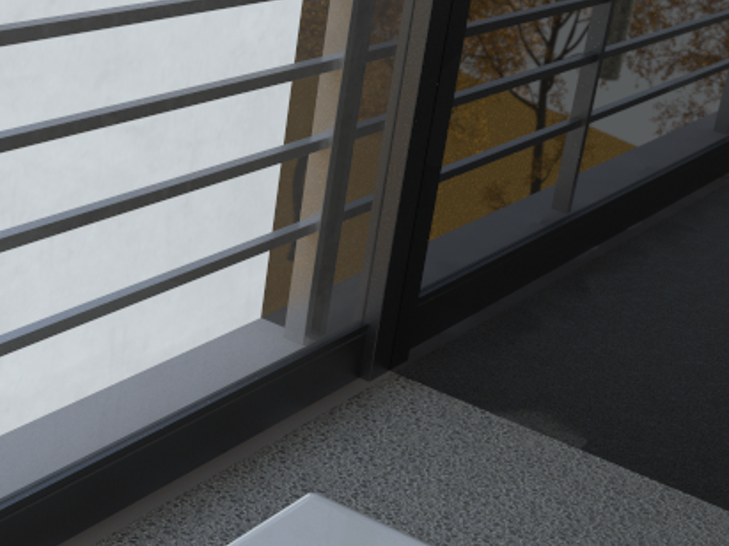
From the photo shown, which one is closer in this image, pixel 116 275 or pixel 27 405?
pixel 27 405

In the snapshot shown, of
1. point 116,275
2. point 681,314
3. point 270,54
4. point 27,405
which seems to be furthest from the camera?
point 270,54

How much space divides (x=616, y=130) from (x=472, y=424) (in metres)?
0.55

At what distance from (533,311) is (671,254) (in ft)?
0.88

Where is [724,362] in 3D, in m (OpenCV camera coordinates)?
(0.55, 0.14, 2.37)

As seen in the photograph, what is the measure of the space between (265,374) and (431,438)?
0.30 m

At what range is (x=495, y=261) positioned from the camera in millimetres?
2546

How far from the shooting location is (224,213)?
3.87 m

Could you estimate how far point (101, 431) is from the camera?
5057mm

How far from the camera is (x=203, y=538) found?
215 centimetres

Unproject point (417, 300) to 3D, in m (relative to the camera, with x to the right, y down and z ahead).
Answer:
(0.09, 0.05, 2.65)

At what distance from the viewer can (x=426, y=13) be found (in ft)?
7.97

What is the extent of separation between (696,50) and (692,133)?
122 millimetres

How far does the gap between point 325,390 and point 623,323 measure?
503 millimetres

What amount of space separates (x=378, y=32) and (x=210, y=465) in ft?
13.4

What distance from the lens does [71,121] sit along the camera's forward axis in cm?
512

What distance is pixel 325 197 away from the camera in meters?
5.95

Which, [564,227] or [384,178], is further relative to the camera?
[384,178]

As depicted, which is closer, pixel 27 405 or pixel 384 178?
pixel 27 405

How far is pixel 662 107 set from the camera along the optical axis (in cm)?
232

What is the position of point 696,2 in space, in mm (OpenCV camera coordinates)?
(478, -390, 2253)

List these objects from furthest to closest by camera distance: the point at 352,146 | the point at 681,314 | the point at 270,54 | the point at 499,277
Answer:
the point at 352,146 → the point at 270,54 → the point at 499,277 → the point at 681,314

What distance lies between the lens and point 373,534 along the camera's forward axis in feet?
4.17
